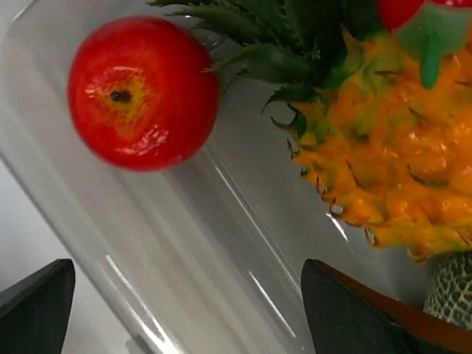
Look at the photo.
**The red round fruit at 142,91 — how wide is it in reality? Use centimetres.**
7.3 centimetres

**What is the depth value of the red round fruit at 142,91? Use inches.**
7.7 inches

